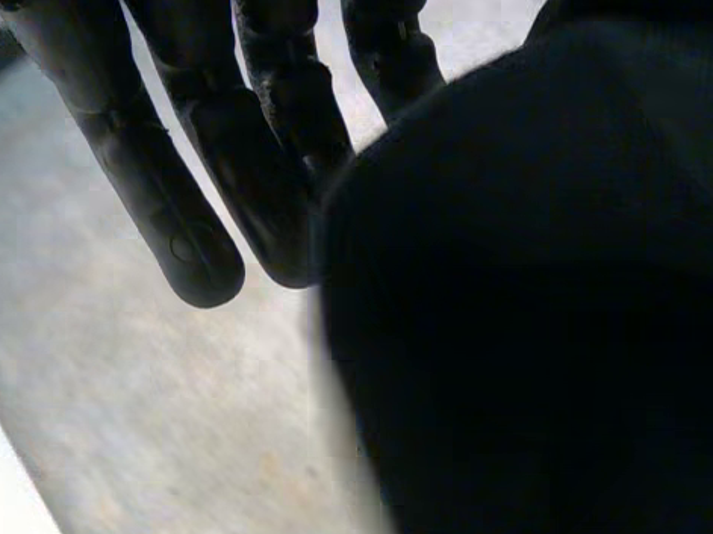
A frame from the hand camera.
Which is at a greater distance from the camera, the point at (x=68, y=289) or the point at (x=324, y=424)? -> Farther: the point at (x=68, y=289)
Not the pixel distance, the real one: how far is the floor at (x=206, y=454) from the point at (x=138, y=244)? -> It's about 370 mm.
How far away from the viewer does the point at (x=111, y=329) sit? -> Depth: 890 mm.
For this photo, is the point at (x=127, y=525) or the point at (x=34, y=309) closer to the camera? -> It's the point at (x=127, y=525).
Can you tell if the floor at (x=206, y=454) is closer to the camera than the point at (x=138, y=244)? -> Yes
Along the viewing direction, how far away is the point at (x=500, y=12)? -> Depth: 1027 mm.
